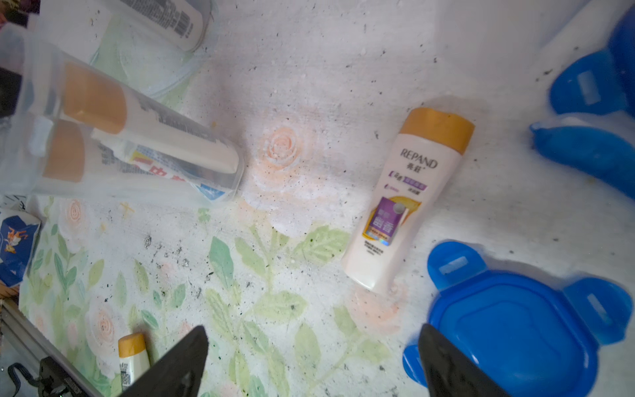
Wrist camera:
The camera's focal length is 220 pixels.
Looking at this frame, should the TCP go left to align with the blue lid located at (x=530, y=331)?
no
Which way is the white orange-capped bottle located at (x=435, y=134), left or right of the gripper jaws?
right
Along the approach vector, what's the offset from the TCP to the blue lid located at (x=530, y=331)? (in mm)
30 millimeters
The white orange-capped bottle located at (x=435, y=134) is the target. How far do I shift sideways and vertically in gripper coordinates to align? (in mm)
77 millimeters to the right and 64 millimeters up
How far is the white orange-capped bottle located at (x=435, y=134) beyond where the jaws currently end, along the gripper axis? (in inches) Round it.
3 inches
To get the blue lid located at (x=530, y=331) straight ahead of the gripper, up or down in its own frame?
down
